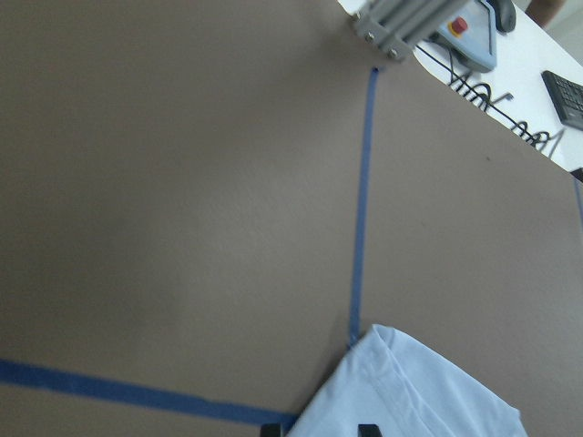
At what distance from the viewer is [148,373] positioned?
0.219 m

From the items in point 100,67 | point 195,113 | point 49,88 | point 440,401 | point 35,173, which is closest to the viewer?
point 35,173

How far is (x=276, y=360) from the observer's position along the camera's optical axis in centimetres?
26.1

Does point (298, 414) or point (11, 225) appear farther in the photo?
point (298, 414)

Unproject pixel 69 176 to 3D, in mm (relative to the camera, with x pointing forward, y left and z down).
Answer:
(232, 122, -25)

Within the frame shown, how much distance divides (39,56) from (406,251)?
11.76 inches

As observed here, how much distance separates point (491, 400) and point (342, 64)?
328 millimetres

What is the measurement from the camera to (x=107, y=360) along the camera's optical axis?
0.211 m

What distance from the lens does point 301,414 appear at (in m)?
0.258

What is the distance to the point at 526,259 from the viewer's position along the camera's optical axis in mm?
470

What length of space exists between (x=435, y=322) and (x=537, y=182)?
321 millimetres

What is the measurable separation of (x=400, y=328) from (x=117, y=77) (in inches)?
10.55

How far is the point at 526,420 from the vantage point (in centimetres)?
36.9

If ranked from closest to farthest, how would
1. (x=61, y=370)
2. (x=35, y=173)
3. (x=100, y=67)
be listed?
(x=61, y=370)
(x=35, y=173)
(x=100, y=67)

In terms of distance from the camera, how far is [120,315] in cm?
22.1

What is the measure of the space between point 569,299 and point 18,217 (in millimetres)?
551

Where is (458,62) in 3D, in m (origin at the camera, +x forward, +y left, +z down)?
(0.773, -0.305, -0.290)

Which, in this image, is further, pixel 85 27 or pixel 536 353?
pixel 536 353

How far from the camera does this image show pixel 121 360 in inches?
8.45

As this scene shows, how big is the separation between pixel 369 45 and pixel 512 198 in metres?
0.248

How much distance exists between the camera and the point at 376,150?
39.1 centimetres

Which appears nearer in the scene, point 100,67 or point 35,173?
point 35,173

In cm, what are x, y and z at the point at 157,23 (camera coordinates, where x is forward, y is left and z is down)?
(30.3, 9.6, -14.2)
